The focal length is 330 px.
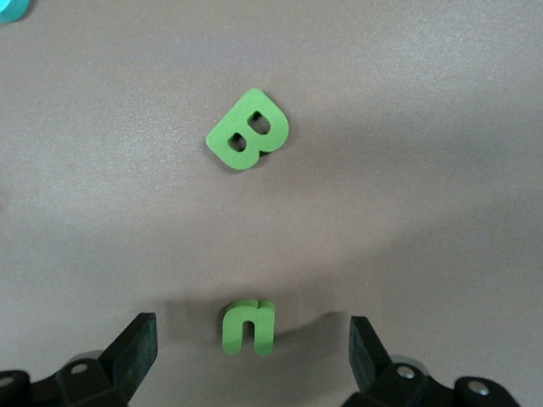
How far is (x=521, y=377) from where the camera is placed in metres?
0.16

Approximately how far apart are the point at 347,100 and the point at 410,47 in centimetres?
3.3

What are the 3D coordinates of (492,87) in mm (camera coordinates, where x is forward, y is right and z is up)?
(137, 92, 50)

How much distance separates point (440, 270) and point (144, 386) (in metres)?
0.15

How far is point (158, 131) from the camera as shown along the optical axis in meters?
0.14

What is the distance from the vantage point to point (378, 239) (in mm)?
149

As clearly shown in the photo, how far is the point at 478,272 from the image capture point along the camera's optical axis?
0.494 feet

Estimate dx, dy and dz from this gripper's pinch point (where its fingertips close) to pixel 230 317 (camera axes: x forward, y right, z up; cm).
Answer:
(-1.6, -0.9, 1.2)

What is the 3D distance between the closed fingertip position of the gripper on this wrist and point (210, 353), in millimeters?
23

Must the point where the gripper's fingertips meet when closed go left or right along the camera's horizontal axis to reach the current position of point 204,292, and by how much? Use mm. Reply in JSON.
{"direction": "left", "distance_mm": 22}

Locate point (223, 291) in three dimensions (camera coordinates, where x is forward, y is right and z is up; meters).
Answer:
(0.154, -0.024, -0.039)

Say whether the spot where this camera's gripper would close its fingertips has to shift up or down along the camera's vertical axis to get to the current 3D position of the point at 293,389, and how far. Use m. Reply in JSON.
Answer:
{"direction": "down", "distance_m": 0.029}

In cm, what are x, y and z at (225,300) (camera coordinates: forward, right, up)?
(15.5, -2.3, -4.4)

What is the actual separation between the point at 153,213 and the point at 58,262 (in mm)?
52

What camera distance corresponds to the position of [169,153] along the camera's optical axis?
0.471 ft

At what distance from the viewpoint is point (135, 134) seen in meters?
0.14

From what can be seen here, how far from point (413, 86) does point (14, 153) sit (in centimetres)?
17.6

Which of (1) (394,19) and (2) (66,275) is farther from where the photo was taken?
(2) (66,275)

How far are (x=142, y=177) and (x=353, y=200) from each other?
0.308ft

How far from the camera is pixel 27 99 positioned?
14.1cm

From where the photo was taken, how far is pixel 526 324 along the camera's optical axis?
0.507ft

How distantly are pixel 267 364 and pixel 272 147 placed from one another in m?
0.10

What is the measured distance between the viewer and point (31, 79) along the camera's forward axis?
139mm
